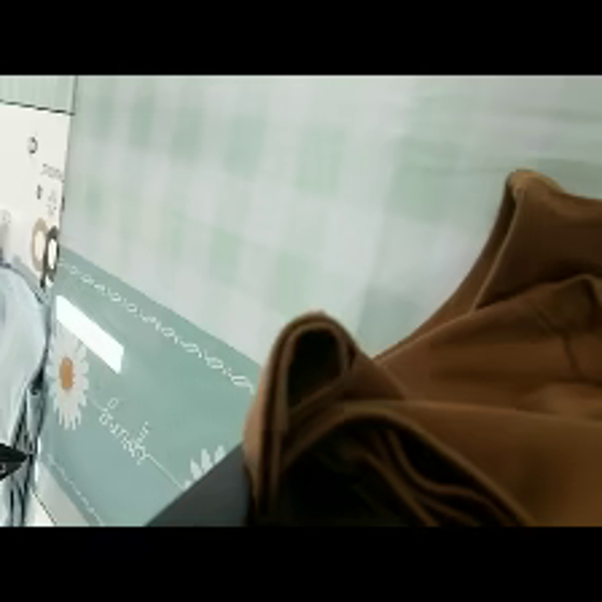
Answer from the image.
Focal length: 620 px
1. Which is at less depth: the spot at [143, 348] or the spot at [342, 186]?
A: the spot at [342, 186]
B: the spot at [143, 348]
A
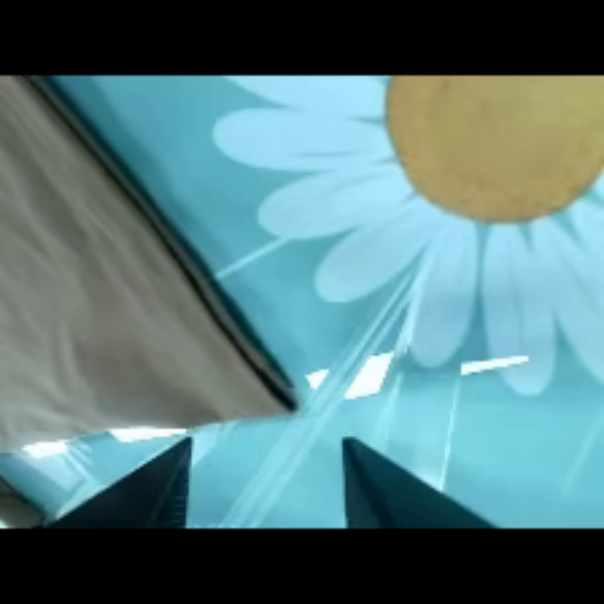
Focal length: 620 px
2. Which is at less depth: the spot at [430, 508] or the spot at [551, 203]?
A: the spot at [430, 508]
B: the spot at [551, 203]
B
